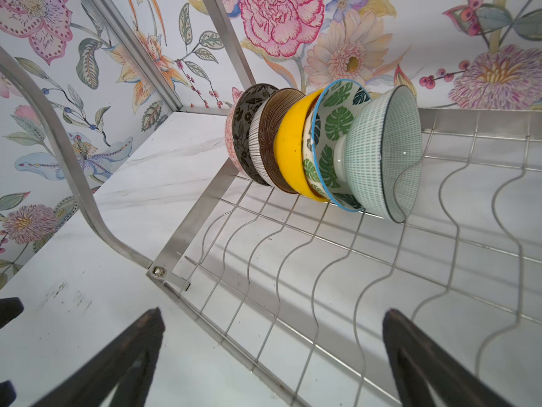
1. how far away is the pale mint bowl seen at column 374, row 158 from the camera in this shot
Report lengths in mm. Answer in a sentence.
It's about 165 mm away.
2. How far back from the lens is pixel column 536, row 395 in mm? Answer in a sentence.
It's about 157 mm away.
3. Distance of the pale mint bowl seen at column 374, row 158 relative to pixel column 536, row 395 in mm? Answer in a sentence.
I get 182 mm.
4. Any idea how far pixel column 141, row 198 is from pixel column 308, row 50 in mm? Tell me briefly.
Roughly 411 mm.
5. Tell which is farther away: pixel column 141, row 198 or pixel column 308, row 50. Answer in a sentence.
Pixel column 141, row 198 is the more distant one.
